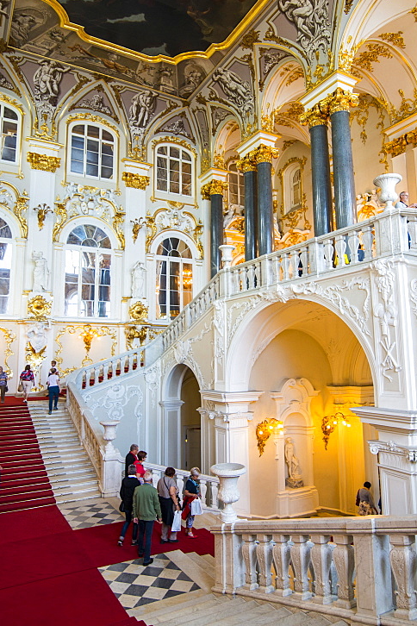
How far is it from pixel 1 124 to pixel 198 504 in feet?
48.1

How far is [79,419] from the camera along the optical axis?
12277 mm

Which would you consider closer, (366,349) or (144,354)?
(366,349)

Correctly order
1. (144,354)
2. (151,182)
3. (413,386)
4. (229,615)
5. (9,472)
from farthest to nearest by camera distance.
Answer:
(151,182) > (144,354) > (9,472) > (413,386) > (229,615)

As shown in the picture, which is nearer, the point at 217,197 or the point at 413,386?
the point at 413,386

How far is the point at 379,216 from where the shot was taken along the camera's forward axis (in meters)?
7.74

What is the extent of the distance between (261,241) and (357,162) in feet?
15.8

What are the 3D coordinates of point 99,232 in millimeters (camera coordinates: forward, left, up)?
(17760, 4093, 3040)

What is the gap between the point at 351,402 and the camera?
44.2ft

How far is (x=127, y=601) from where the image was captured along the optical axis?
19.0ft

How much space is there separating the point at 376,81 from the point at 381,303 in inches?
403

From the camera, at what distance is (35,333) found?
623 inches

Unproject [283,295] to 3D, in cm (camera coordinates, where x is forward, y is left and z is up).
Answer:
(1004, -156, 38)

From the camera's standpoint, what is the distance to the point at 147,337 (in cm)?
1771

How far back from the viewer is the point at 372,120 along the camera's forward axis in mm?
15543

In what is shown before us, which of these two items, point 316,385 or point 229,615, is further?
point 316,385

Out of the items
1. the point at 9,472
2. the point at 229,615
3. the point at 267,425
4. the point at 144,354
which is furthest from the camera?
the point at 144,354

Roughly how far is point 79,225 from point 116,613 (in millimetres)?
14093

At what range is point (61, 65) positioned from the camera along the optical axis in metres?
16.6

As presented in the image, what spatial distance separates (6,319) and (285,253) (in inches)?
393

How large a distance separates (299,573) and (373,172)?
13.9 metres

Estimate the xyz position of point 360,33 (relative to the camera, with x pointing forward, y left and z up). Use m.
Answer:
(11.86, -3.87, 7.12)

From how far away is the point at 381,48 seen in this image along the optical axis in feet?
45.6
